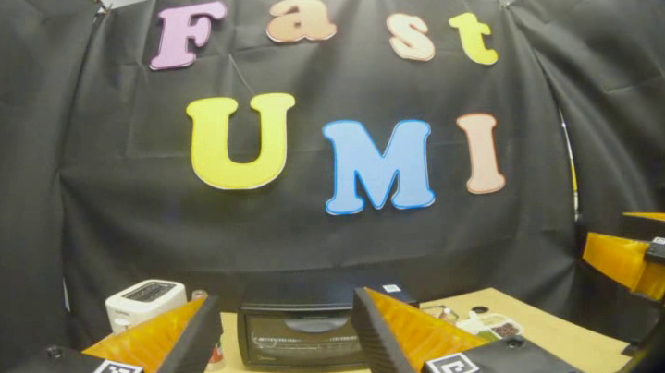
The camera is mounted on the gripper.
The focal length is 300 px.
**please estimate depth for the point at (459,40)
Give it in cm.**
I'd estimate 109.0 cm.

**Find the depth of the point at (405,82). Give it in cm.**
102.1 cm or so.

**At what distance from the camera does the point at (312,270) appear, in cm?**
I'd estimate 91.1 cm.

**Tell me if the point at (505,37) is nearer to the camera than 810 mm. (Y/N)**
N

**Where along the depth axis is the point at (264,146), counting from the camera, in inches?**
36.1 in, roughly.

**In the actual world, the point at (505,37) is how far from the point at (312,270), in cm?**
That's roughly 151.3 cm.

